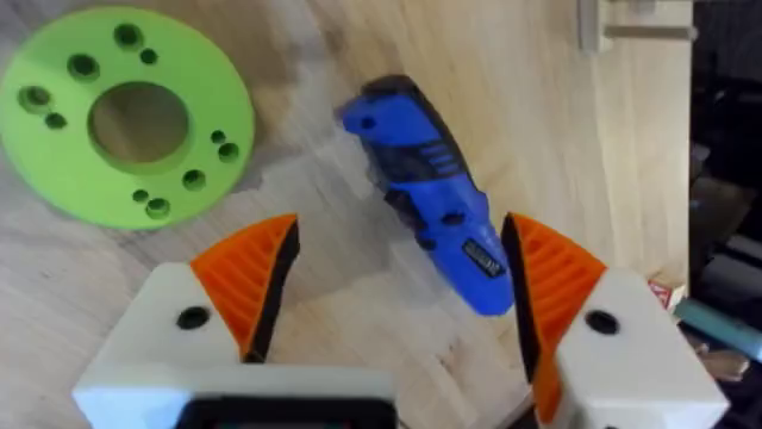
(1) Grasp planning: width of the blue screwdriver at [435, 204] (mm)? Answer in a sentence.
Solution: To grasp the blue screwdriver at [435, 204], the gripper must open about 46 millimetres.
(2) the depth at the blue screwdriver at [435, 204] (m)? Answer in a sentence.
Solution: In this image, the depth of the blue screwdriver at [435, 204] is roughly 0.253 metres.
